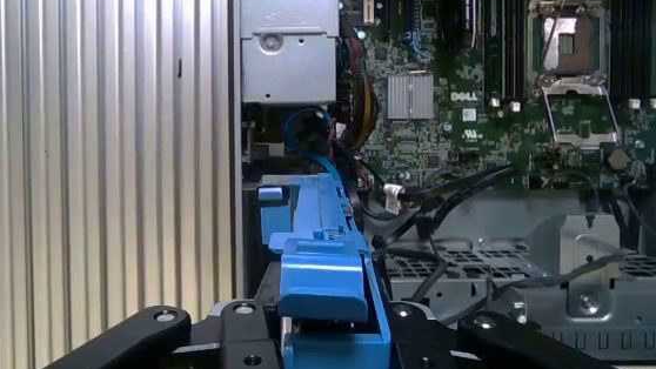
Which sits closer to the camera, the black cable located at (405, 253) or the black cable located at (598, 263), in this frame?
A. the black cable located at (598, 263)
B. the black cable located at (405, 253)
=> A.
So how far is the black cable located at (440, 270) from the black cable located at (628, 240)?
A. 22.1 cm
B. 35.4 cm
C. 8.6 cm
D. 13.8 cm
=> A.
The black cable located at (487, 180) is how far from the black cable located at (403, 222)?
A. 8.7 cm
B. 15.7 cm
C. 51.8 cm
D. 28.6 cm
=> B.
